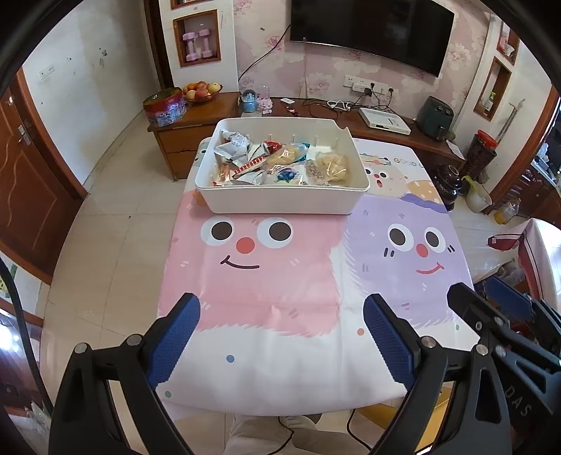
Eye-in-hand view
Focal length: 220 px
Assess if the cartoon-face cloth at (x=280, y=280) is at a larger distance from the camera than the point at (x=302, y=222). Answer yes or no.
no
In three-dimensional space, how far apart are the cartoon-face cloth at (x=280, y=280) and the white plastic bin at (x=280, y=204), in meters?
0.136 meters
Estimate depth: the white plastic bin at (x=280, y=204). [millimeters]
It's 392 millimeters away.
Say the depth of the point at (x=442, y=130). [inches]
Depth: 42.4 inches.
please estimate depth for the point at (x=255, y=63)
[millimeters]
Looks like 1091 millimeters.
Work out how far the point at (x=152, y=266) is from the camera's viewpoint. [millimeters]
1060 millimeters or so.
